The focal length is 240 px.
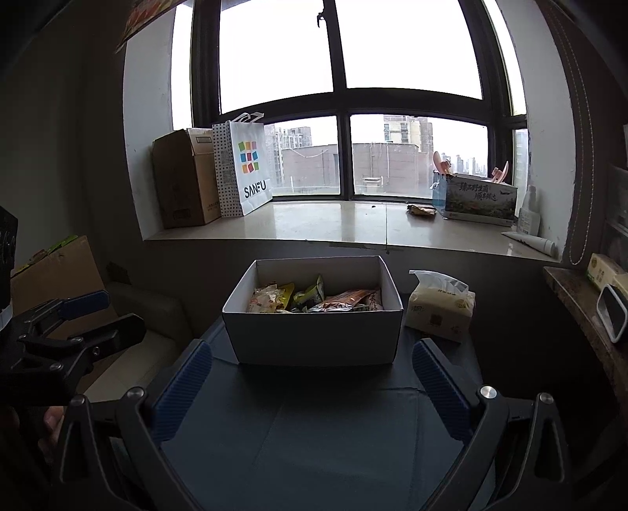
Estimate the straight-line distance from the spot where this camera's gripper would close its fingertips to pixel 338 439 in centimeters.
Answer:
25.2

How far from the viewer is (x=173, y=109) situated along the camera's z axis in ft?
2.726

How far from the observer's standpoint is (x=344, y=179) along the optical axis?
1050 millimetres

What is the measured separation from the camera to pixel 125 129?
0.613 meters

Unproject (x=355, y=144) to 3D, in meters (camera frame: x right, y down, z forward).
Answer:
(0.209, -0.584, 0.982)

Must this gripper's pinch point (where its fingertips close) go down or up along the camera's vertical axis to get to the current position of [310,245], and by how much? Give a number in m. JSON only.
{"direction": "up", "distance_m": 0.103}

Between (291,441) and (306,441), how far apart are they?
0.021 m

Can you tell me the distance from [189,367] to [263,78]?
4.395 feet

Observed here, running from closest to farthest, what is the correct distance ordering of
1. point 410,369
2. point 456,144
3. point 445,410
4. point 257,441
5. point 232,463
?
1. point 445,410
2. point 232,463
3. point 257,441
4. point 410,369
5. point 456,144

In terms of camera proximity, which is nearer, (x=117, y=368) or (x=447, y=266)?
(x=447, y=266)

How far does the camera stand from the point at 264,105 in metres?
0.978

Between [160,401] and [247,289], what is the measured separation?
442 mm

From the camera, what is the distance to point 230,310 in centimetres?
40.6

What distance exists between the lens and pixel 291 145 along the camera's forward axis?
3.513 ft

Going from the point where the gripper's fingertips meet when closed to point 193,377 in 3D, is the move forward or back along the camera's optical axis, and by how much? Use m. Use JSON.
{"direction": "back", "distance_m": 0.040}

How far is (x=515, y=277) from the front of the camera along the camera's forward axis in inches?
18.45

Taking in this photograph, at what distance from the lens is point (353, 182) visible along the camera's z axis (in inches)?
41.75

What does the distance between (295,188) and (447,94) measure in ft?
2.899

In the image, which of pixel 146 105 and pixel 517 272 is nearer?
pixel 517 272

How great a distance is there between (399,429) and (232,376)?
0.299 meters

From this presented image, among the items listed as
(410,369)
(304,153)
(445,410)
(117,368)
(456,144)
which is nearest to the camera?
(445,410)

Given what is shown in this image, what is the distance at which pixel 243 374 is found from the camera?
402mm

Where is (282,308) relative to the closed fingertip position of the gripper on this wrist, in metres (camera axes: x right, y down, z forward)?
(-0.055, 0.036, 0.339)

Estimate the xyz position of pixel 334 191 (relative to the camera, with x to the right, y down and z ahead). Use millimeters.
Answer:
(118, -388, 1122)

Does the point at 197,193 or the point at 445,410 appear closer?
the point at 445,410

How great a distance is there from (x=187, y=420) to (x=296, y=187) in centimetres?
110.3

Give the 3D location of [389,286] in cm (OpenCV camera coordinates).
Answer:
(15.1, 2.8, 44.1)
